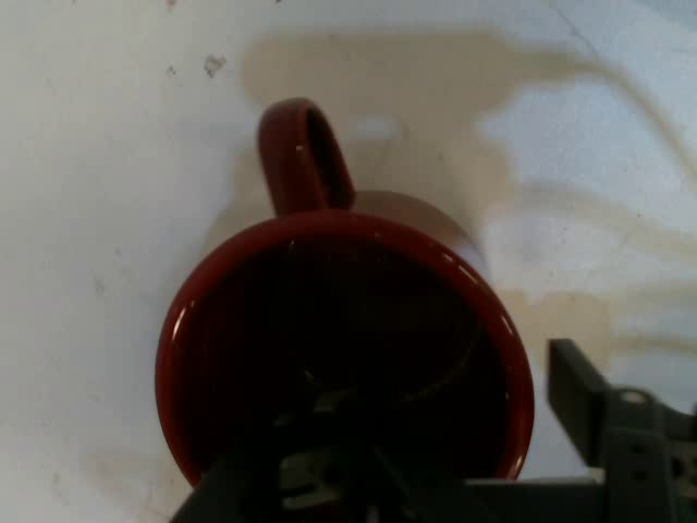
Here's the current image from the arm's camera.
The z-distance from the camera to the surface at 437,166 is 242mm.
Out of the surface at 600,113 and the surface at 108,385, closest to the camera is the surface at 600,113.
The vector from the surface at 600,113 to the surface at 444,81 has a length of 55mm.
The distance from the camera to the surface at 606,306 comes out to 243mm.
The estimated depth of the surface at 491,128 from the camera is 236mm.
